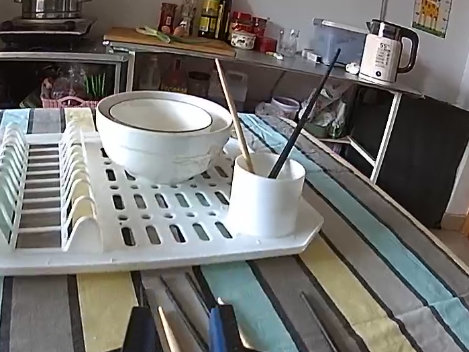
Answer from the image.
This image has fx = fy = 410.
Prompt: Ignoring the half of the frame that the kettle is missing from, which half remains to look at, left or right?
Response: Right

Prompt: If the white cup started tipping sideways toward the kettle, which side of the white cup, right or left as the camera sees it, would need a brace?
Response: Right

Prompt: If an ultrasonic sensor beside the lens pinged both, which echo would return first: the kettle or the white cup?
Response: The white cup

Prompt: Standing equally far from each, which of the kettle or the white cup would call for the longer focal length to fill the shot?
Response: The white cup

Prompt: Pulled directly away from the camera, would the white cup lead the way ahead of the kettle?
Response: No

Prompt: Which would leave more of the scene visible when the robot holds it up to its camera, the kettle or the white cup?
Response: The white cup

